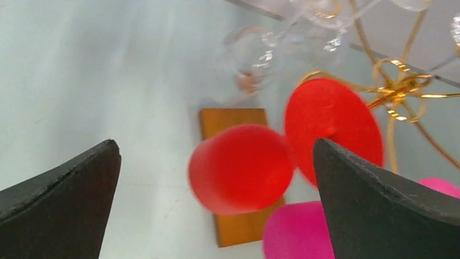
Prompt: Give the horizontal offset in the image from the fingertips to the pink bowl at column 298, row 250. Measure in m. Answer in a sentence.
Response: The side offset from the fingertips to the pink bowl at column 298, row 250 works out to 0.052 meters to the right.

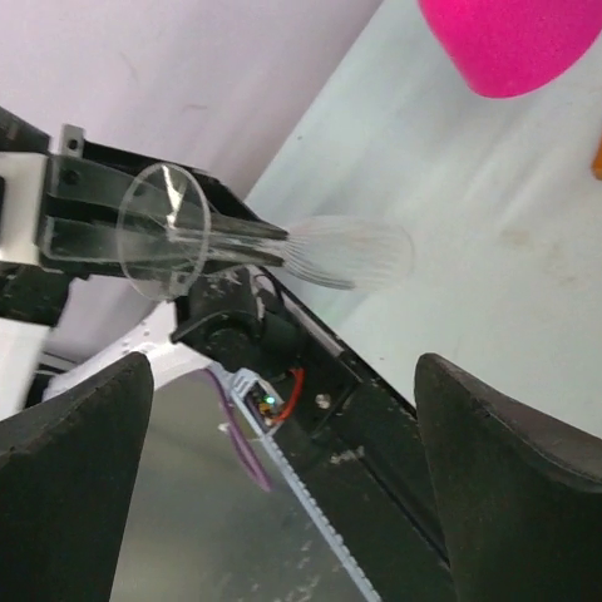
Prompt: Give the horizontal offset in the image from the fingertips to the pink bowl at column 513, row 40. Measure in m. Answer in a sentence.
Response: The side offset from the fingertips to the pink bowl at column 513, row 40 works out to 0.113 meters to the right.

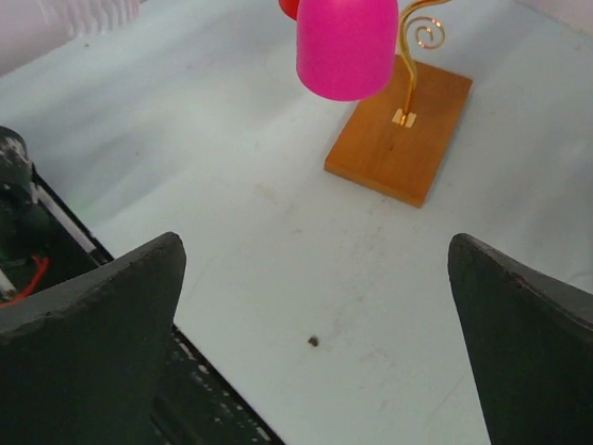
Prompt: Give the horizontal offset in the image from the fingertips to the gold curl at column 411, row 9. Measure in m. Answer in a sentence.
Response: The side offset from the fingertips to the gold curl at column 411, row 9 works out to 0.093 meters to the right.

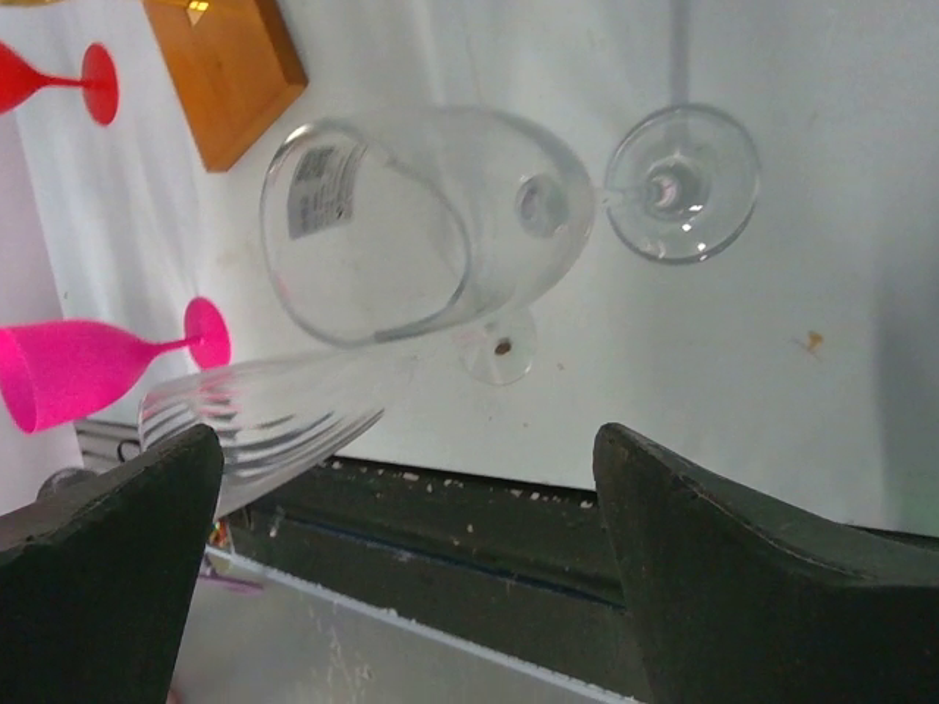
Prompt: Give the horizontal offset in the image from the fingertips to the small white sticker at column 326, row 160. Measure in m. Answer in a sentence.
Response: The side offset from the fingertips to the small white sticker at column 326, row 160 works out to 0.017 meters to the left.

